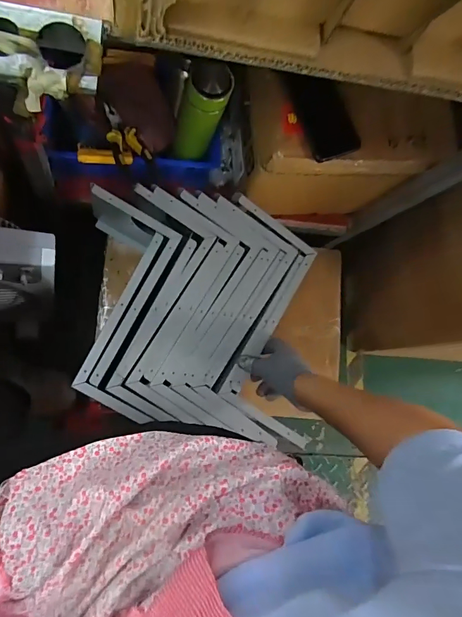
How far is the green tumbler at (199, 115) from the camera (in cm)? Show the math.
Opposite edges: (216, 61), (187, 159)
True size: about 15.6 cm
Size in the image = sqrt((216 - 187)^2 + (159 - 61)^2) = 102 px
Focal length: about 400 px
Distance = focal length * true size / size in the image = 400 * 15.6 / 102 = 61.2 cm
